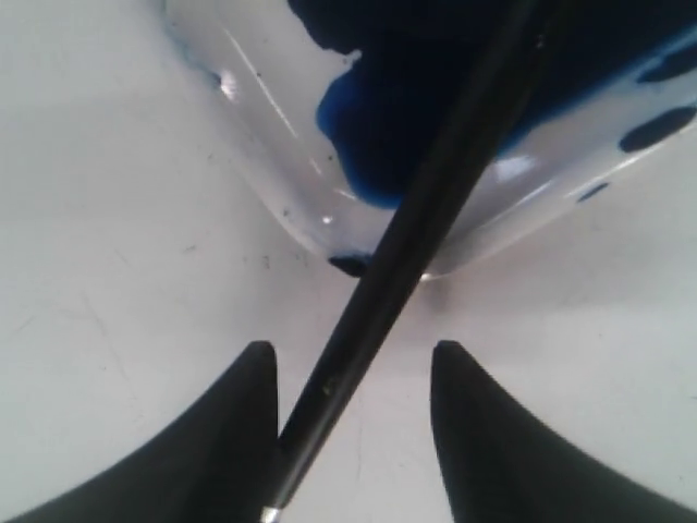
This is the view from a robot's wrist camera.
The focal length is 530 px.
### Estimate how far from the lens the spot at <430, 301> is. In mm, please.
around 132 millimetres

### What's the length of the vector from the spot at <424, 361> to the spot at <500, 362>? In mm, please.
around 19 millimetres

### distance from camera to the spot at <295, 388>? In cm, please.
around 14.8 centimetres

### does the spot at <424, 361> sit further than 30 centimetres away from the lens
no

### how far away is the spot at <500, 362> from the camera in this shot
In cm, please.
around 13.3 centimetres

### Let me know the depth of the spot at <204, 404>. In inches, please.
around 3.5 inches

